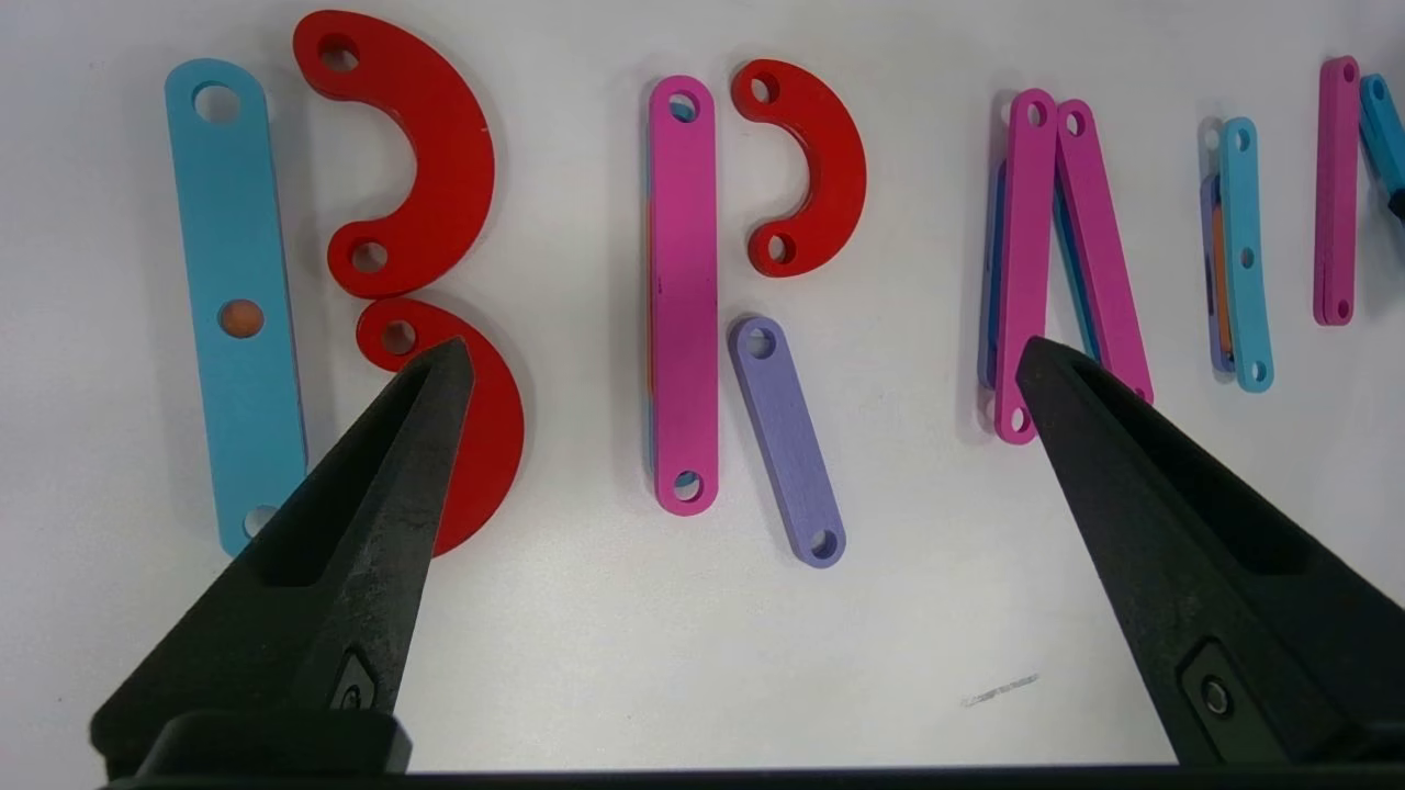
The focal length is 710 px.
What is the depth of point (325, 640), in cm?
6.8
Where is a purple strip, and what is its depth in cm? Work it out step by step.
Pixel: (789, 439)
Edge pixels: (747, 315), (827, 566)
Size in pixels = sqrt((827 - 747)**2 + (566 - 315)**2) = 263 px
True size ~ 8.8 cm
Depth = focal length * true size / size in pixels = 710 * 8.8 / 263 = 23.8 cm
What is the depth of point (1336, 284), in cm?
33.7
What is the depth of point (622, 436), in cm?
21.8
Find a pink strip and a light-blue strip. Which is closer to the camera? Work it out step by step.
Pink strip: pixel (683, 296), depth ~ 21.2 cm
Light-blue strip: pixel (233, 296), depth ~ 16.8 cm
Depths: 16.8 < 21.2
Closer to the camera: light-blue strip
